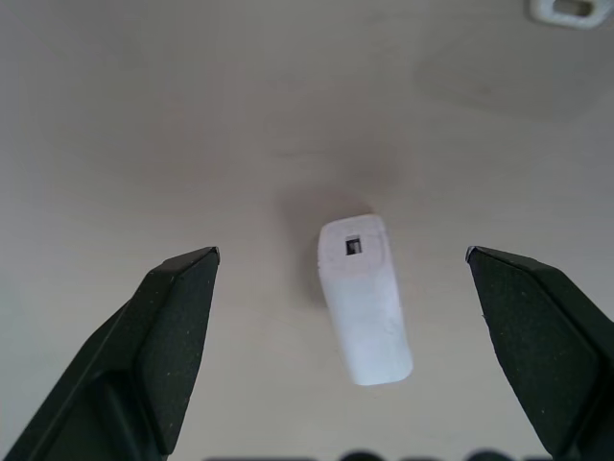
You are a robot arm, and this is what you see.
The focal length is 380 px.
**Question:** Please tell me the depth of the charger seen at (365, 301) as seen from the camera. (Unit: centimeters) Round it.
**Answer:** 12 centimeters.

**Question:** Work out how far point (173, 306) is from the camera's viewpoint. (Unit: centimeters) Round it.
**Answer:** 7 centimeters.

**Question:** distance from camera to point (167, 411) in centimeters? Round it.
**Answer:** 7 centimeters.

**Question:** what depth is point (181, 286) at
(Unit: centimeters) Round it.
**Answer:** 7 centimeters.

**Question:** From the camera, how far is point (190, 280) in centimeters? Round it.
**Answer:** 8 centimeters.

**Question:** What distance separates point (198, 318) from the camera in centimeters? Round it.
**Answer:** 9 centimeters.

